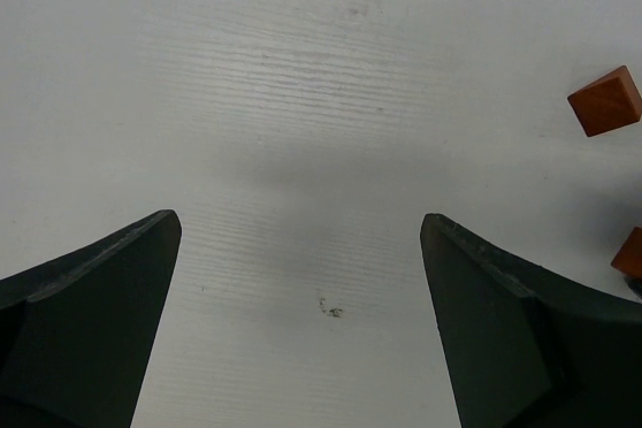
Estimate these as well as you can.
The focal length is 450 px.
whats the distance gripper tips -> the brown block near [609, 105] 8.6 inches
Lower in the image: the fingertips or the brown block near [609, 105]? the fingertips
